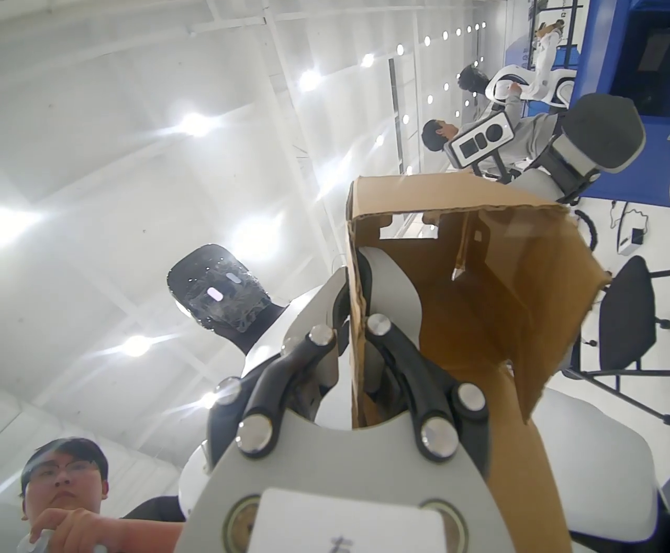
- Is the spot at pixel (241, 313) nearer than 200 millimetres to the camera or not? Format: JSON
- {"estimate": false}
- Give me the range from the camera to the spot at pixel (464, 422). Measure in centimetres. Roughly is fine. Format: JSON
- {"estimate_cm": 6}
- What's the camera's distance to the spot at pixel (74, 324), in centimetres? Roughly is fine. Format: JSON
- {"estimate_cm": 243}
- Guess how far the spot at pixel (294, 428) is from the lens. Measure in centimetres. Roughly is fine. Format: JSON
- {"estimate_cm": 6}
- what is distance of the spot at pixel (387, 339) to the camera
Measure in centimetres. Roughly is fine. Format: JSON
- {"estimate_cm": 8}
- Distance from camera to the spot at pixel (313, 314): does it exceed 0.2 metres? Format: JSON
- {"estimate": false}
